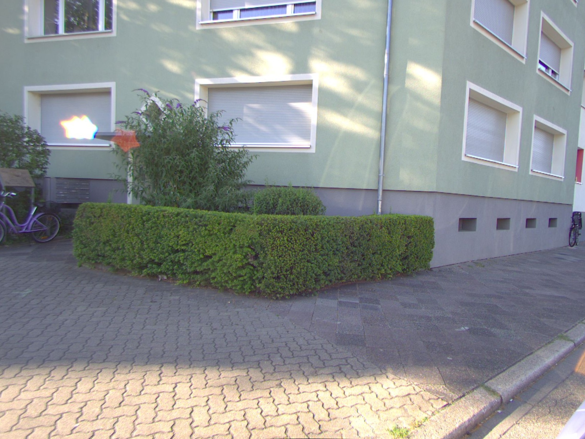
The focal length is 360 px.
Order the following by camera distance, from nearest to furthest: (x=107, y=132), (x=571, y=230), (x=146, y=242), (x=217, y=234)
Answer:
(x=217, y=234)
(x=146, y=242)
(x=107, y=132)
(x=571, y=230)

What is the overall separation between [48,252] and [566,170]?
15399mm

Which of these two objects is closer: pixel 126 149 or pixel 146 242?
pixel 146 242

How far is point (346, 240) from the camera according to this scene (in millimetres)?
5578

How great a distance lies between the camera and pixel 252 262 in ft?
16.3

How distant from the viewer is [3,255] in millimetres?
6789

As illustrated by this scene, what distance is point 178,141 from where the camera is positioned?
6.09 meters

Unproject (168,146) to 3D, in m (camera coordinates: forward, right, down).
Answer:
(6.26, -2.10, -1.19)

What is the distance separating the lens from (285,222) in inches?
192

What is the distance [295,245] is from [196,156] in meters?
2.40

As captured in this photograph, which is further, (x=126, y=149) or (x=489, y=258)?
(x=489, y=258)

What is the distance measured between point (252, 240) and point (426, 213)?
156 inches

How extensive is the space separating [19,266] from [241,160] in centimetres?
465

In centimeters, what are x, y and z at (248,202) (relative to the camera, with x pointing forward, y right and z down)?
(639, -77, -28)

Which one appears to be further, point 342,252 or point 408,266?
point 408,266

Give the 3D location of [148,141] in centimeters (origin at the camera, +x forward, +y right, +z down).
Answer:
(633, -245, -129)

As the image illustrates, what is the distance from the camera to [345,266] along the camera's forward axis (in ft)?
18.5

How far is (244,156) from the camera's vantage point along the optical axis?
8.75 m

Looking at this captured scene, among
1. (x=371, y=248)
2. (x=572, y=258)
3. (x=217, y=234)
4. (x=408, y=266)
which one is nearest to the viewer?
(x=217, y=234)

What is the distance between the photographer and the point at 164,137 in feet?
20.1

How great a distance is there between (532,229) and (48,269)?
12.3 metres

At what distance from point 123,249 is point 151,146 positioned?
180 centimetres

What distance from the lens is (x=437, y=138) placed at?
7.41 m
